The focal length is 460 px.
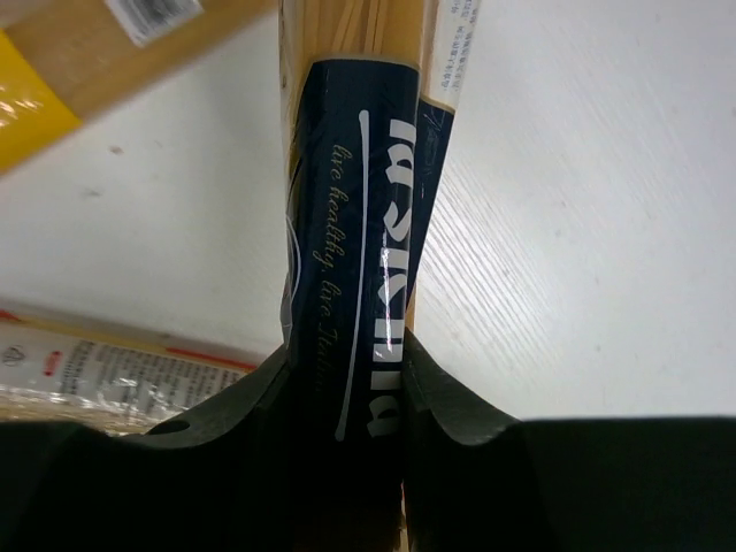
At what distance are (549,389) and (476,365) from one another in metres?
0.055

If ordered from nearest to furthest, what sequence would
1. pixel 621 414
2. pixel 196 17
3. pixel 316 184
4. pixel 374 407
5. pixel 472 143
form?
pixel 374 407 → pixel 316 184 → pixel 196 17 → pixel 472 143 → pixel 621 414

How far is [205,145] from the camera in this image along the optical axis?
9.97 inches

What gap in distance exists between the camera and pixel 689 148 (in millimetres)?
303

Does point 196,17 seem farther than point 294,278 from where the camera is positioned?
Yes

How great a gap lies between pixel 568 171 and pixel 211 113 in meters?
0.221

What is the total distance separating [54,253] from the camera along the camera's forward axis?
245 mm

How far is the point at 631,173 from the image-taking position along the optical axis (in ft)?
0.976

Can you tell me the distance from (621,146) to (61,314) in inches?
13.95

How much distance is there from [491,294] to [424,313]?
0.147 ft

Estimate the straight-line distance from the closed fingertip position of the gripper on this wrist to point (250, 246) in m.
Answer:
0.135

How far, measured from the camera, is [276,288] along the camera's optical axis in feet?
0.872

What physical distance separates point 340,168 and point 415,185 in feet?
0.082

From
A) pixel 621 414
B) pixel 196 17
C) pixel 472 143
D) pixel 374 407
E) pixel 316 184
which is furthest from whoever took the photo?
pixel 621 414

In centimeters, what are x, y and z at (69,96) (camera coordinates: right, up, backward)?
(-14.9, 9.1, -22.2)

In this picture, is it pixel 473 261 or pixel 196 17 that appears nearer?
pixel 196 17

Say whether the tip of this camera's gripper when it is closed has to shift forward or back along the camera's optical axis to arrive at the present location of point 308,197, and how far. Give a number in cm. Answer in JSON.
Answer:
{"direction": "back", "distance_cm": 4.5}

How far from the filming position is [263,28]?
0.827 ft

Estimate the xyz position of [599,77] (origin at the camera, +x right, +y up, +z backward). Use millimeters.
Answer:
(147, 129, -288)

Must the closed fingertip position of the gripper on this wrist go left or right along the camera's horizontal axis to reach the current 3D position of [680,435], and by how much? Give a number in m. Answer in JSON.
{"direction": "right", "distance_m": 0.029}

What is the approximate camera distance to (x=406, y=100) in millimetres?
106

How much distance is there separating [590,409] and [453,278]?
135mm

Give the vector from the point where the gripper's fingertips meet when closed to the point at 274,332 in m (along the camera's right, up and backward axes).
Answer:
(-0.051, -0.012, -0.119)

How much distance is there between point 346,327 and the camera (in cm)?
10.3

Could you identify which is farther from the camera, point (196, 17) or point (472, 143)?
point (472, 143)

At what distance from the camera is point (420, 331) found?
283 mm

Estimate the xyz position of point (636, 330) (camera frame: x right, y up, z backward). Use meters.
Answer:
(0.182, -0.035, -0.308)
